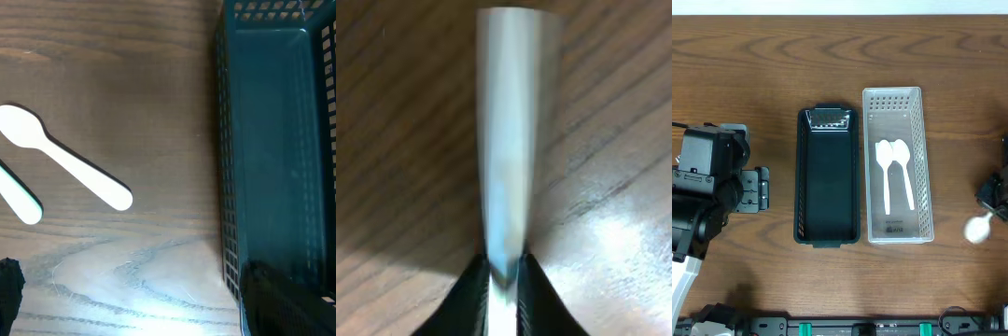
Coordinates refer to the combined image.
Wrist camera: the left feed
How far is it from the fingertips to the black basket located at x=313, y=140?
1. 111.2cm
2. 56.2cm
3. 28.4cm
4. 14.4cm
3.
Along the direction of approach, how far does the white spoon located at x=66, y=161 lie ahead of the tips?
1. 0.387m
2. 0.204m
2.
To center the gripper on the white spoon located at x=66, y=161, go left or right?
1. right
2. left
2.
